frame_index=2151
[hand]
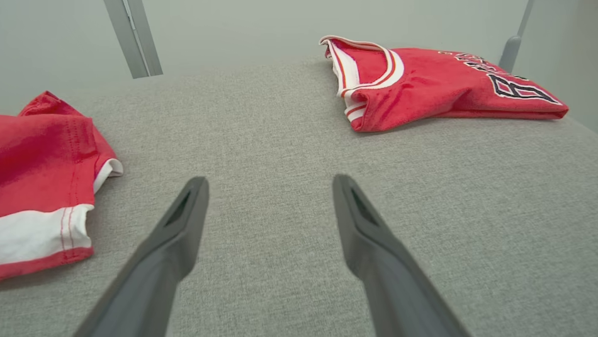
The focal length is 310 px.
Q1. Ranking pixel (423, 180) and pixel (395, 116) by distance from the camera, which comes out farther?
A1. pixel (395, 116)

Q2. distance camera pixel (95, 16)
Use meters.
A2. 0.623

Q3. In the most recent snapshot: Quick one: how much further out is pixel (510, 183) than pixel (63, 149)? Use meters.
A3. 0.044

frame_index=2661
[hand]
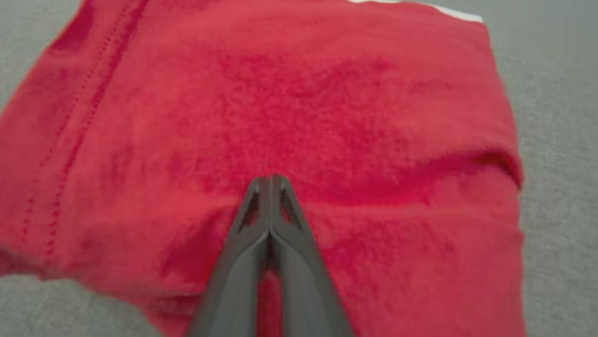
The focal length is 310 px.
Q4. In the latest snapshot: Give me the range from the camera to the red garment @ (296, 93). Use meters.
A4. 0.108

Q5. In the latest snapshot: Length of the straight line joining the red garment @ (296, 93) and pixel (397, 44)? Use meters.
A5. 0.041

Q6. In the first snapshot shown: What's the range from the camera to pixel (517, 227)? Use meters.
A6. 0.226

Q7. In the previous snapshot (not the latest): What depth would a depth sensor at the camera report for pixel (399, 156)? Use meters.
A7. 0.272

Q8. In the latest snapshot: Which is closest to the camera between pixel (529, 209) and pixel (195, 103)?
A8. pixel (195, 103)

